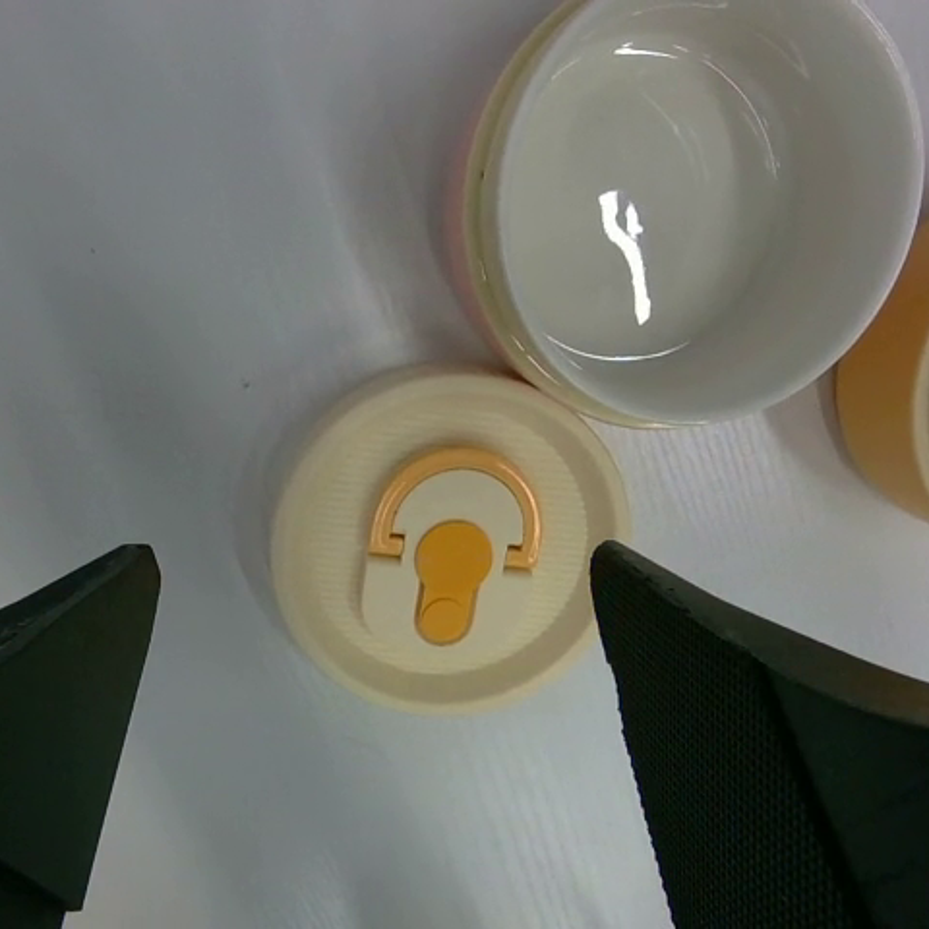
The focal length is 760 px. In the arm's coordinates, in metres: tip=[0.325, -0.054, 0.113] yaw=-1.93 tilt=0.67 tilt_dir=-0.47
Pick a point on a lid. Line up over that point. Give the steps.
Lid: at (449, 504)
Where the gripper would land: (346, 474)
Offset right in the image ≈ 0.031 m
Offset up in the image ≈ -0.010 m
Image right, in the arm's axes = (cos(yaw), sin(yaw)) = (cos(-1.93), sin(-1.93)) = (-0.352, -0.936)
Image up, in the arm's axes = (-sin(yaw), cos(yaw)) = (0.936, -0.352)
Move = offset right × image right + offset up × image up = 0.031 × (-0.352, -0.936) + (-0.010) × (0.936, -0.352) = (-0.020, -0.025) m
New position = tip + move = (0.325, -0.054) + (-0.020, -0.025) = (0.305, -0.079) m
Length of the move = √((-0.020)² + (-0.025)²) = 0.032 m
Lined up already (within 0.02 m)? 0.032 ≥ 0.02, so no
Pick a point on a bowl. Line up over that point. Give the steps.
Bowl: at (693, 175)
Where the gripper would land: (346, 474)
Offset right in the image ≈ 0.103 m
Offset up in the image ≈ 0.087 m
Image right, in the arm's axes = (cos(yaw), sin(yaw)) = (cos(-1.93), sin(-1.93)) = (-0.352, -0.936)
Image up, in the arm's axes = (-sin(yaw), cos(yaw)) = (0.936, -0.352)
Move = offset right × image right + offset up × image up = 0.103 × (-0.352, -0.936) + 0.087 × (0.936, -0.352) = (0.045, -0.127) m
New position = tip + move = (0.325, -0.054) + (0.045, -0.127) = (0.370, -0.181) m
Length of the move = √(0.045² + (-0.127)²) = 0.135 m
Lined up already (within 0.02 m)? 0.135 ≥ 0.02, so no
